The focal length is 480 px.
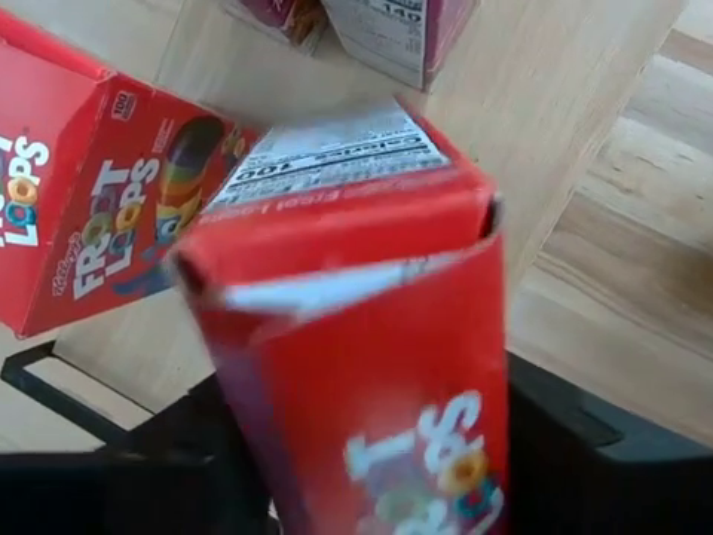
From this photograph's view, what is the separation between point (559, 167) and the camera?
0.209m

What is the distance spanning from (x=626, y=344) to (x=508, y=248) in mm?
203

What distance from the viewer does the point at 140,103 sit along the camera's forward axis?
0.122 metres

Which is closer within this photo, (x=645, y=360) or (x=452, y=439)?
(x=452, y=439)

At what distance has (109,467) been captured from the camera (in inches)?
1.34

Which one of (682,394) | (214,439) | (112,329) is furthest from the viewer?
(682,394)

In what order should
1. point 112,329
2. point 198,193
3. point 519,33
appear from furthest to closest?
point 112,329 → point 519,33 → point 198,193

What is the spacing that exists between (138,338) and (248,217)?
22.0 cm

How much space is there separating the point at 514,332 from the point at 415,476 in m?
0.326

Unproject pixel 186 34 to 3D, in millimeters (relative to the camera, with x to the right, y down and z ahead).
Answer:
(-80, -109, 221)

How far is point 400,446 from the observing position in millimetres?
63

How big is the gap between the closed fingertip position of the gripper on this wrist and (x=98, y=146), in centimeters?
8.3

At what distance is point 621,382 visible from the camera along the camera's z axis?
36.5 cm

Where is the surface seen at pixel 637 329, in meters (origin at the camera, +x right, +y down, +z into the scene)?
(0.202, 0.044, 0.358)

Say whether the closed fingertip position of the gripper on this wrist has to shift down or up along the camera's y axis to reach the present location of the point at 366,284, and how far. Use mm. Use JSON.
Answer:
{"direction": "up", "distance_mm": 17}

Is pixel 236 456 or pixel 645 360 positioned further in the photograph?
pixel 645 360

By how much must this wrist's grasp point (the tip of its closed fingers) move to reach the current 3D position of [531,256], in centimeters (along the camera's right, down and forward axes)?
(7.2, -2.4, 10.6)

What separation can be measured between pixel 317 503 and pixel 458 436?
21mm

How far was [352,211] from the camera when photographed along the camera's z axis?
56 millimetres

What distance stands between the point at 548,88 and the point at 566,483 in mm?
182

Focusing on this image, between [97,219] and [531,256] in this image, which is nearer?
[97,219]

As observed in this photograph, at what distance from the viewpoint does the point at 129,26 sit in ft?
1.218

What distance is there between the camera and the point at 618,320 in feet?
1.177

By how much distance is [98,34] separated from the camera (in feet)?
1.232

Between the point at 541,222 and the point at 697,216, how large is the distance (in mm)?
201

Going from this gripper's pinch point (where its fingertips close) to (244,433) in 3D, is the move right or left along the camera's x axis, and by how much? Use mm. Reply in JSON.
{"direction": "left", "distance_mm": 19}

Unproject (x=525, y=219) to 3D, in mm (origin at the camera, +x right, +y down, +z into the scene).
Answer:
(73, -21, 214)
